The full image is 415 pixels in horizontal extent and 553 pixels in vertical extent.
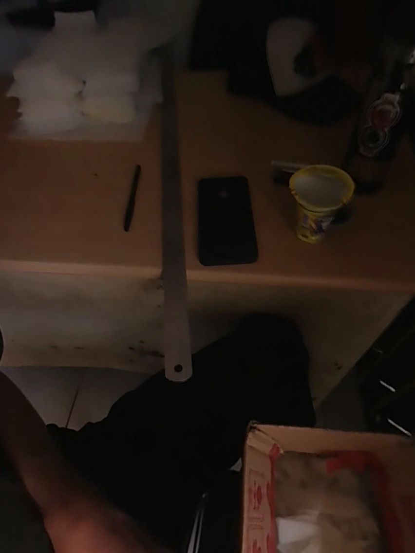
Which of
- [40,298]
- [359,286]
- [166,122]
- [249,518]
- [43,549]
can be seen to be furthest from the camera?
[166,122]

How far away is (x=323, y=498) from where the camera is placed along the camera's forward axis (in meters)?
0.39

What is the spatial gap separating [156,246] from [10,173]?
1.250 ft

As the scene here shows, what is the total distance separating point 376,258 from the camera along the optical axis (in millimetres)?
429

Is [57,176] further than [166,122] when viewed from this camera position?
No

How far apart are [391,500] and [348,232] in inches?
12.44

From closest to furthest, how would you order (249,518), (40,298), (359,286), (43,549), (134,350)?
(43,549) < (249,518) < (359,286) < (40,298) < (134,350)

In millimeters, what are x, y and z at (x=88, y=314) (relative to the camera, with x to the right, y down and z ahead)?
(-232, 73, 634)

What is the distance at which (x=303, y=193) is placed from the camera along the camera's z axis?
1.252 ft

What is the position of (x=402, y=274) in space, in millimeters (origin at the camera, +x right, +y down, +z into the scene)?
(248, -2, 415)

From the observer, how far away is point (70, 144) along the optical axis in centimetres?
60.5

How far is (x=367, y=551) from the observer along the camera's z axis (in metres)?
0.36

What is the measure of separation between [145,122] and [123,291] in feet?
1.16

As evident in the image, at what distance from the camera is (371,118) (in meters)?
0.40

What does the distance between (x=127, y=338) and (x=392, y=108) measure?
63.2 cm

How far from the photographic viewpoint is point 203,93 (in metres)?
0.70

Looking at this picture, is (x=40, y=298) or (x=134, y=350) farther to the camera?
(x=134, y=350)

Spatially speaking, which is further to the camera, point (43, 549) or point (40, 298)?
point (40, 298)

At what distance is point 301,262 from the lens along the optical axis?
42.4 cm

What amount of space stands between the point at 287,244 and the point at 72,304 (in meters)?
0.40

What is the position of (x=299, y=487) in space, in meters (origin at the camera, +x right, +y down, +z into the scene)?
(0.115, 0.262, 0.406)

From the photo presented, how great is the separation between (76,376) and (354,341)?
2.669 ft

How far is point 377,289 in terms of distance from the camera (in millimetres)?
422
